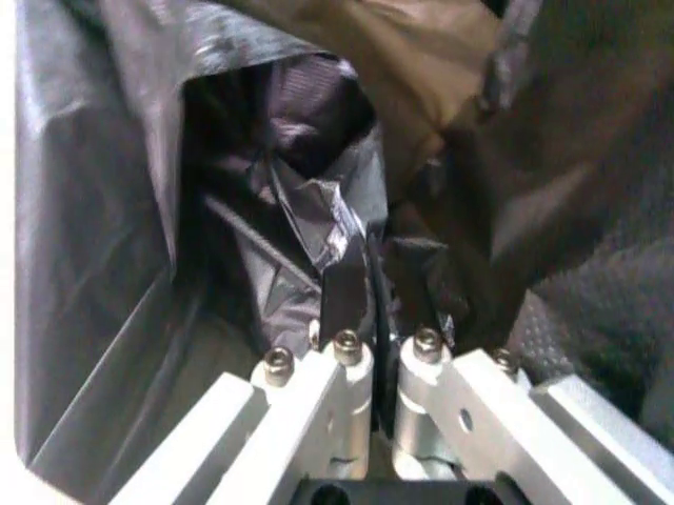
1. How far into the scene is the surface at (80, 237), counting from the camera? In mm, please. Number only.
152
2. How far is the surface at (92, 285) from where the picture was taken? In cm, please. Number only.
15.7
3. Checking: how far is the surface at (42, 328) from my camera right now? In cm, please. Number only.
14.0
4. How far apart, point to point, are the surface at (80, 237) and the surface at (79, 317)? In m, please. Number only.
0.027
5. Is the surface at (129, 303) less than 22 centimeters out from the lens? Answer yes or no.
Yes.
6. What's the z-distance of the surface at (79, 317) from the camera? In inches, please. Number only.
6.0
